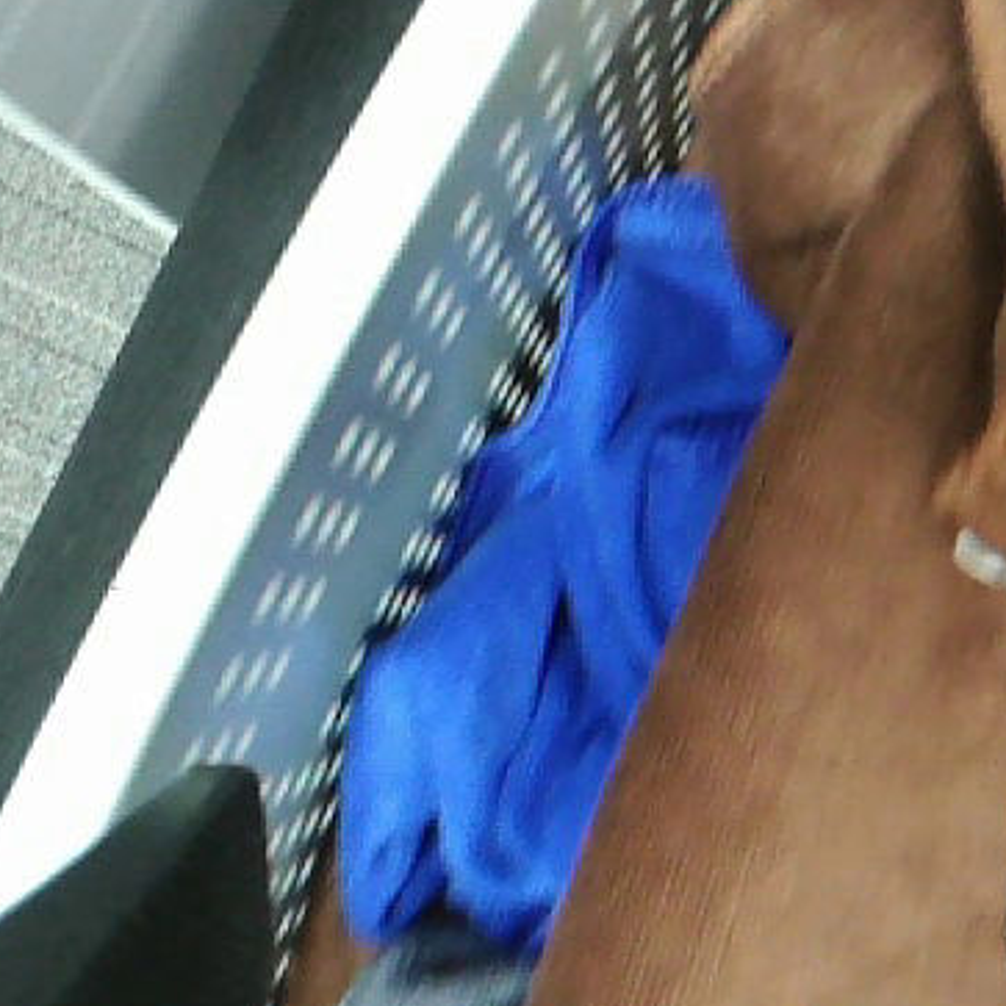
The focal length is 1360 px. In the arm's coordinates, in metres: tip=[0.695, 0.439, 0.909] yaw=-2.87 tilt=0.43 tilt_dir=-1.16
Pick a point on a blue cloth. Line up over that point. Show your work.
Blue cloth: at (563, 591)
Where the gripper would land: (655, 753)
Offset right in the picture ≈ -0.017 m
Offset up in the picture ≈ 0.022 m
Picture right, in the arm's axes = (cos(yaw), sin(yaw)) = (cos(-2.87), sin(-2.87)) = (-0.963, -0.268)
Picture up, in the arm's axes = (-sin(yaw), cos(yaw)) = (0.268, -0.963)
Move = offset right × picture right + offset up × picture up = -0.017 × (-0.963, -0.268) + 0.022 × (0.268, -0.963) = (0.022, -0.017) m
New position = tip + move = (0.695, 0.439) + (0.022, -0.017) = (0.717, 0.422) m
Distance to move = √(0.022² + (-0.017)²) = 0.028 m
Lined up already (within 0.02 m)? 0.028 ≥ 0.02, so no
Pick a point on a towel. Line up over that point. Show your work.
Towel: at (949, 730)
Where the gripper would land: (655, 753)
Offset right in the picture ≈ 0.043 m
Offset up in the picture ≈ 0.004 m
Picture right, in the arm's axes = (cos(yaw), sin(yaw)) = (cos(-2.87), sin(-2.87)) = (-0.963, -0.268)
Picture up, in the arm's axes = (-sin(yaw), cos(yaw)) = (0.268, -0.963)
Move = offset right × picture right + offset up × picture up = 0.043 × (-0.963, -0.268) + 0.004 × (0.268, -0.963) = (-0.040, -0.015) m
New position = tip + move = (0.695, 0.439) + (-0.040, -0.015) = (0.655, 0.424) m
Distance to move = √((-0.040)² + (-0.015)²) = 0.043 m
Lined up already (within 0.02 m)? 0.043 ≥ 0.02, so no
